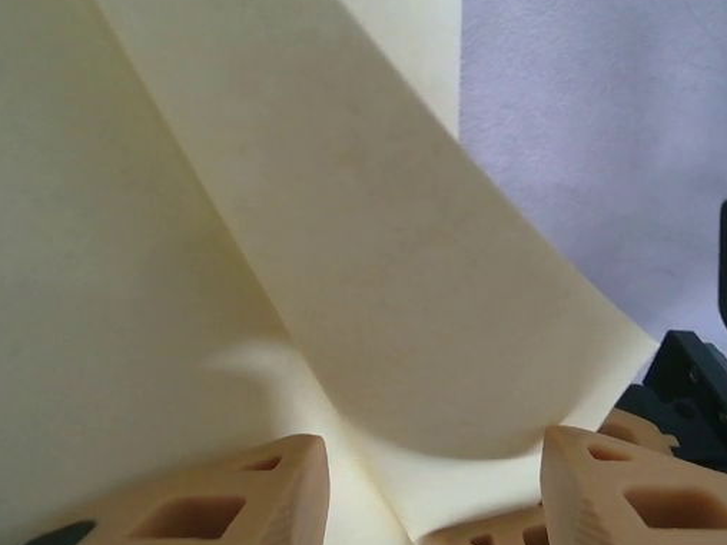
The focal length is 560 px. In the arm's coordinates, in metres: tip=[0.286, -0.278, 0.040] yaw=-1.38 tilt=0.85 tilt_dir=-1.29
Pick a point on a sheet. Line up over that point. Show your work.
Sheet: pixel (189, 196)
Going straight down, the gripper lands at: (372, 416)
Offset right in the picture ≈ -0.023 m
Offset up in the picture ≈ 0.045 m
Picture right, in the arm's axes = (cos(yaw), sin(yaw)) = (cos(-1.38), sin(-1.38)) = (0.190, -0.982)
Picture up, in the arm's axes = (-sin(yaw), cos(yaw)) = (0.982, 0.190)
Move = offset right * picture right + offset up * picture up = -0.023 * (0.190, -0.982) + 0.045 * (0.982, 0.190) = (0.040, 0.031) m
Goal = tip + move = (0.286, -0.278) + (0.040, 0.031) = (0.326, -0.247) m
Length of the move = sqrt(0.040^2 + 0.031^2) = 0.051 m
Lined up already (within 0.02 m)? 0.051 >= 0.02, so no
